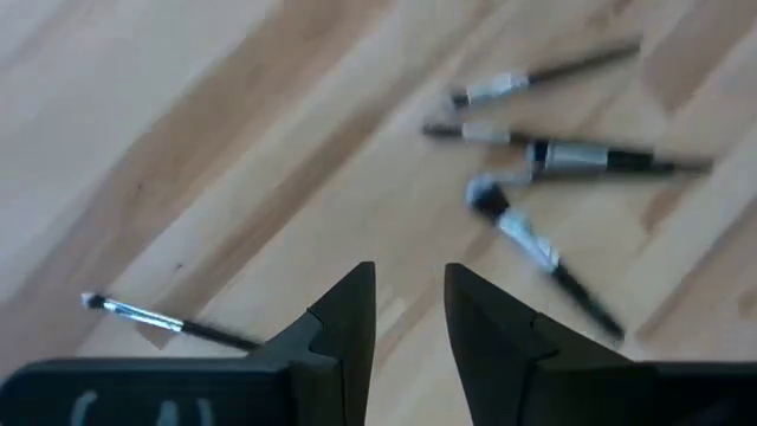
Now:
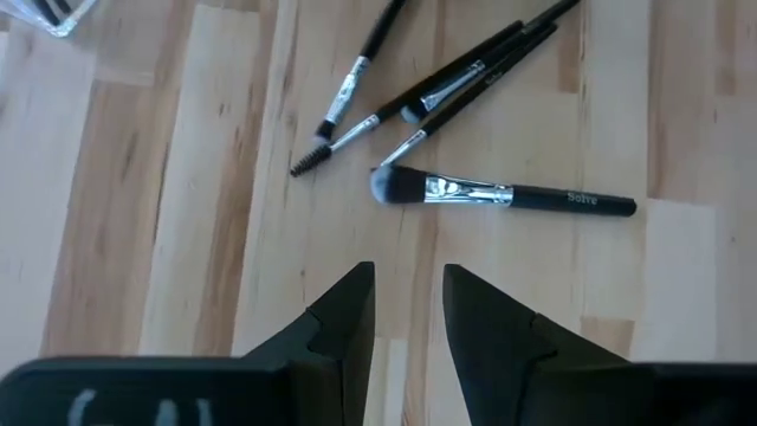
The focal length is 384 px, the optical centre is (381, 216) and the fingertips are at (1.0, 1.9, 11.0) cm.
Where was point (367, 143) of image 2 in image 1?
[488, 149]
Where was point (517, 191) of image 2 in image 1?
[561, 265]
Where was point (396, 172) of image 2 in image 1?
[494, 188]
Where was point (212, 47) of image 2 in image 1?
out of view
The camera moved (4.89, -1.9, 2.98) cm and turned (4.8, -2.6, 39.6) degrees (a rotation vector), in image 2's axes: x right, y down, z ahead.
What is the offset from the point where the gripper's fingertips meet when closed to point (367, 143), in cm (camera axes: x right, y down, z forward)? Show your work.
Match in image 1: (488, 149)
Lens distortion: small
With the camera's turn undone = (488, 149) rotated by (-4.8, 2.6, -39.6) degrees = (447, 121)
Parallax in x = 447 − 367 = 80 px
Pixels from centre = 447 − 381 = 66 px
Depth = (focal length × move right − pixels from centre × move ahead) / parallax = (384 × 4.89 − 66 × 2.98) / 80 = (1877.76 − 196.68) / 80 = 1681.08 / 80 = 21.0 cm
Right of the camera = (x − centre x) × depth / focal length = (367 − 381) × 21.0 / 384 = -0.8 cm
Down from the camera = (y − centre y) × depth / focal length = (143 − 216) × 21.0 / 384 = -4.0 cm
Offset = (right, down, depth) − fingertips = (-0.8, -4.0, 21.0) − (1.0, 1.9, 11.0) = (-1.8, -5.9, 10.0) cm
Between the fingers? no
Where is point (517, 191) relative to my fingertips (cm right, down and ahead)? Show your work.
Match in image 1: (561, 265)
Lens distortion: small
With the camera's turn undone = (561, 265) rotated by (-4.8, 2.6, -39.6) degrees = (582, 161)
Parallax in x = 582 − 517 = 65 px
Pixels from centre = 582 − 381 = 201 px
Depth = (focal length × move right − pixels from centre × move ahead) / parallax = (384 × 4.89 − 201 × 2.98) / 65 = (1877.76 − 598.98) / 65 = 1278.78 / 65 = 19.7 cm
Right of the camera = (x − centre x) × depth / focal length = (517 − 381) × 19.7 / 384 = 7.0 cm
Down from the camera = (y − centre y) × depth / focal length = (191 − 216) × 19.7 / 384 = -1.3 cm
Offset = (right, down, depth) − fingertips = (7.0, -1.3, 19.7) − (1.0, 1.9, 11.0) = (6.0, -3.2, 8.7) cm
Between the fingers? no
